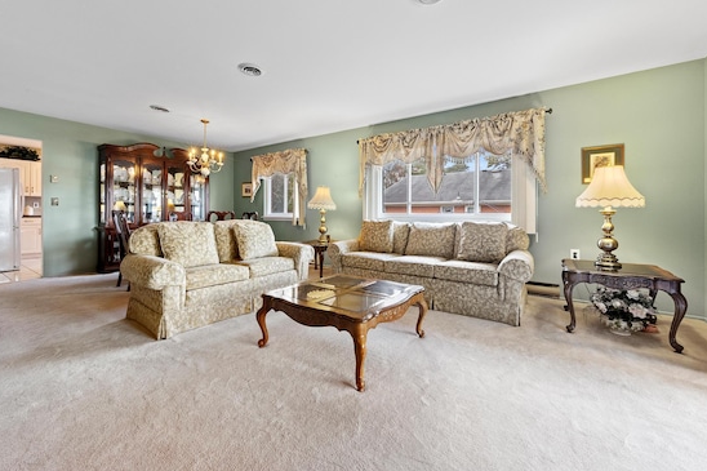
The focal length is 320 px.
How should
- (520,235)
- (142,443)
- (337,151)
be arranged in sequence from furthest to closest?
(337,151)
(520,235)
(142,443)

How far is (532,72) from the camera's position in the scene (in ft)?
10.2

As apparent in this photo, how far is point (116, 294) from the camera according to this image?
375 cm

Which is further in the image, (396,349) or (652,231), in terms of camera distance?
(652,231)

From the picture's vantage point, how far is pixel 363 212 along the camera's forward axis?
4980 millimetres

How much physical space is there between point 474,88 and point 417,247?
1.88 meters

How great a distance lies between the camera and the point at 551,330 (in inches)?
104

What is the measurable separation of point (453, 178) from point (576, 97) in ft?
5.08

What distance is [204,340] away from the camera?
244 cm

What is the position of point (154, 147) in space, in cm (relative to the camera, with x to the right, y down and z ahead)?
(-334, -148, 532)

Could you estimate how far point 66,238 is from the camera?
4866 mm

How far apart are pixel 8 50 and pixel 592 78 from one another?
5.41 meters

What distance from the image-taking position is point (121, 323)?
9.14ft

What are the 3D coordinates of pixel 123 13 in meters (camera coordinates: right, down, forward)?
(-1.60, -1.55, 2.19)

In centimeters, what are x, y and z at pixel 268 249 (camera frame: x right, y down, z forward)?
(-95, 16, 358)

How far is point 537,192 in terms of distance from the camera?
3596 mm

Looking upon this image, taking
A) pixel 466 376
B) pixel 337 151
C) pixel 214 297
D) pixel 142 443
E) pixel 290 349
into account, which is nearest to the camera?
pixel 142 443

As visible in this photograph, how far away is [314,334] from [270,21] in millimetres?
2368

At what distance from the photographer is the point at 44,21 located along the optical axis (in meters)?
2.28

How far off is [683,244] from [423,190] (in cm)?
272

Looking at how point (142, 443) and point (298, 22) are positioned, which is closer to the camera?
point (142, 443)

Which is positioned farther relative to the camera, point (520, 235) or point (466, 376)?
point (520, 235)

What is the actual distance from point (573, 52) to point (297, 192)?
4.26 meters
